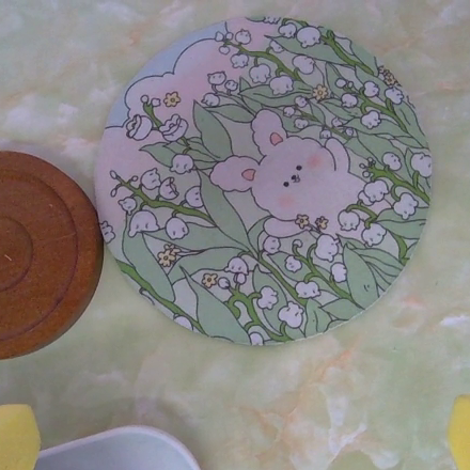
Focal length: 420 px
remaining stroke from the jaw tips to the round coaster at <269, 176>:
14.9 centimetres
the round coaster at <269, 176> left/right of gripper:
Right
